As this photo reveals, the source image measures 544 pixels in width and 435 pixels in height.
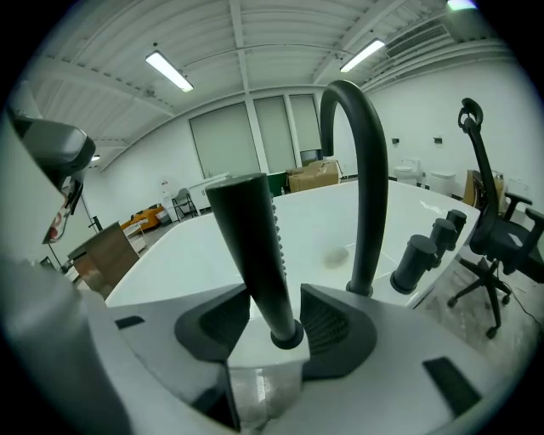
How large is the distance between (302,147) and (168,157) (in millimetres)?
3857

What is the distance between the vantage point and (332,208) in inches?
31.98

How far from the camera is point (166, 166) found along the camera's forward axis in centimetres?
292.0

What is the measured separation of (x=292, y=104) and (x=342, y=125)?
1.580 metres

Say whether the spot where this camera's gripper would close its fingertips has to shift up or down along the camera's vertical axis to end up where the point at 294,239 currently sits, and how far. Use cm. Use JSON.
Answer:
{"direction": "down", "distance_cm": 7.4}

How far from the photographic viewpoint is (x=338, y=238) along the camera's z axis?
849mm

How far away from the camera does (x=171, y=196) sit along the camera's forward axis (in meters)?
3.007

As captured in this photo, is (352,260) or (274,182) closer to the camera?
(352,260)

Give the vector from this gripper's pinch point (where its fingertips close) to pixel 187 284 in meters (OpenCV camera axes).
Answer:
(-0.476, 0.303, 0.486)

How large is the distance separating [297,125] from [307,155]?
36.20 inches

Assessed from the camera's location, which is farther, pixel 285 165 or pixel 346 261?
pixel 285 165

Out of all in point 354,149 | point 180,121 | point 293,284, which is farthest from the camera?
point 354,149

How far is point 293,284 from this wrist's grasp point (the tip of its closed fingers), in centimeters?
73.4

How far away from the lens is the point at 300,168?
287.8cm

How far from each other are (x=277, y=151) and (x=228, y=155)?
1.353m

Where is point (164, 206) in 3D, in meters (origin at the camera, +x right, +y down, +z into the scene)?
(-3.402, -0.417, 3.265)

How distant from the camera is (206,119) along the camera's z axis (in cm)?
268.4

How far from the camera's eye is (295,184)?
234.5cm

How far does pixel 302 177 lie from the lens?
6.926 feet

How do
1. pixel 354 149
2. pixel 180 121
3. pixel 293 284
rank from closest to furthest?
pixel 293 284
pixel 180 121
pixel 354 149

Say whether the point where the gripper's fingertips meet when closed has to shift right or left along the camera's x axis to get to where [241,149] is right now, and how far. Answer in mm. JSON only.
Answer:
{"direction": "left", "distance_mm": 868}

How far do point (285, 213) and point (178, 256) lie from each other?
697 mm

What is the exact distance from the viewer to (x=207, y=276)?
74.1 cm

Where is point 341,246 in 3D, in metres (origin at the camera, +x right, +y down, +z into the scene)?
(0.477, 0.189, 0.848)

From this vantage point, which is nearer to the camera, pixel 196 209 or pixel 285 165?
pixel 196 209

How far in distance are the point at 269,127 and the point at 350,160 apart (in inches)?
103.08

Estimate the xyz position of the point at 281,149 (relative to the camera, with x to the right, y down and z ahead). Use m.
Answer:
(0.208, -1.957, 3.307)
